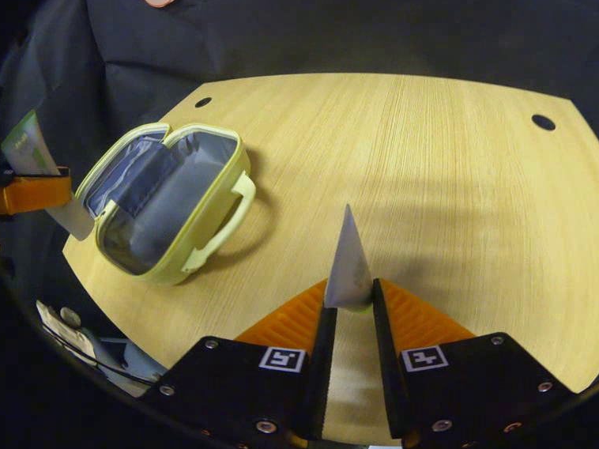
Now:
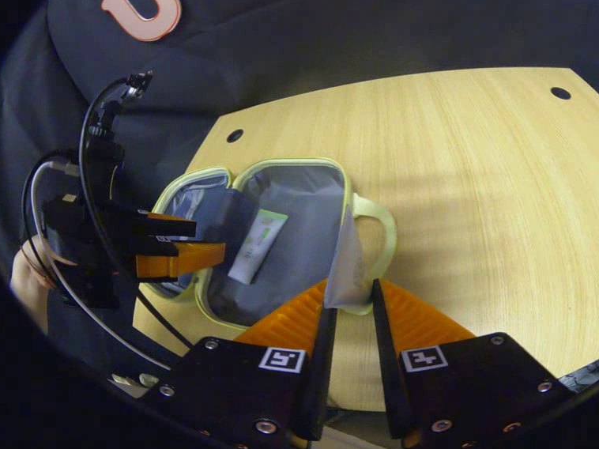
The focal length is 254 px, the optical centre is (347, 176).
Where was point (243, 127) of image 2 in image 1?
[213, 96]
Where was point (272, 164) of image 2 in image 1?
[200, 129]
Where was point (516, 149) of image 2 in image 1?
[450, 167]
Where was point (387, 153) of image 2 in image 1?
[306, 143]
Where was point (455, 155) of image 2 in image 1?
[372, 158]
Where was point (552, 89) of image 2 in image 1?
[534, 116]
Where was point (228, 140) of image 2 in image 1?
[196, 105]
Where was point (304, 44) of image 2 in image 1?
[278, 27]
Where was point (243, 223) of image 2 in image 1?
[160, 177]
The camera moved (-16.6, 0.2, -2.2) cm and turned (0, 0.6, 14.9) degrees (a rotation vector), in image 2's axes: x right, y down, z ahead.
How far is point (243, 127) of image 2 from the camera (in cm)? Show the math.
In image 1: (213, 96)
Lens distortion: too large to triangulate
Depth ≈ 66.3 cm
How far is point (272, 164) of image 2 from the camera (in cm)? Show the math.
In image 1: (200, 129)
Lens distortion: too large to triangulate
Depth ≈ 43.2 cm
